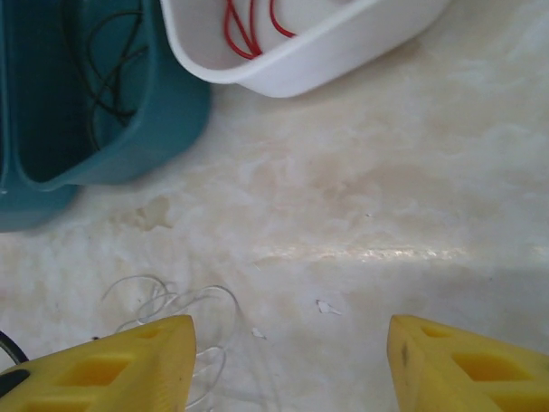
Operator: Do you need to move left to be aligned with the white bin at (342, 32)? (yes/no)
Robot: No.
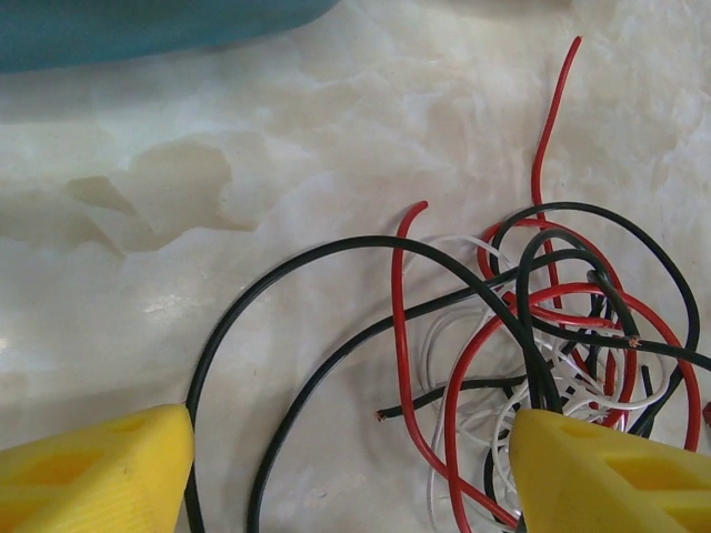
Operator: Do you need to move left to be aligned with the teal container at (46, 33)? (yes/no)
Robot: Yes.
